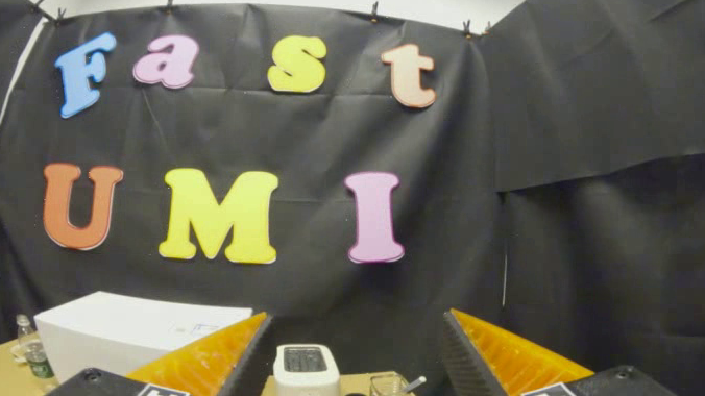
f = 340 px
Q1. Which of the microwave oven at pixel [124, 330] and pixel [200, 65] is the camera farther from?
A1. Pixel [200, 65].

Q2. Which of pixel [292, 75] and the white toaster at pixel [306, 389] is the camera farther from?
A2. Pixel [292, 75].

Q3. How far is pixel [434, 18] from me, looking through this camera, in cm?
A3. 124.4 cm.

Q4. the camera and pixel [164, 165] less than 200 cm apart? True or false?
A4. True.

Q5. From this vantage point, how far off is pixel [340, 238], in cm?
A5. 100.5 cm.

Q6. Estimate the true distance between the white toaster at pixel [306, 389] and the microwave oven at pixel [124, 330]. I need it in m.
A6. 0.371 m.

